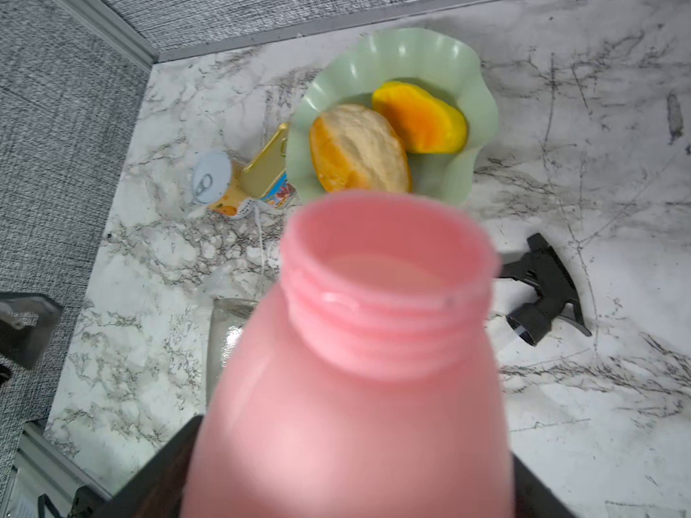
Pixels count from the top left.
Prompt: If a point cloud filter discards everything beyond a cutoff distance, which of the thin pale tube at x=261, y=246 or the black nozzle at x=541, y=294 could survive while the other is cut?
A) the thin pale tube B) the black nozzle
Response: B)

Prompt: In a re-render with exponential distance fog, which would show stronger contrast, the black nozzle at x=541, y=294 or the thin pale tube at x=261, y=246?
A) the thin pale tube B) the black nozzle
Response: B)

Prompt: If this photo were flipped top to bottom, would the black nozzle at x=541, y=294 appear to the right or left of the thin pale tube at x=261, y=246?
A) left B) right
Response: B)

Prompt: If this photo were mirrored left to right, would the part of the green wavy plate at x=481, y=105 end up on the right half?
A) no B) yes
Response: A)

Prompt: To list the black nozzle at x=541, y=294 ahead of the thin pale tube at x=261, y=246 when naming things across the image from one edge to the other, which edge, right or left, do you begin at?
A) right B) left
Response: A)

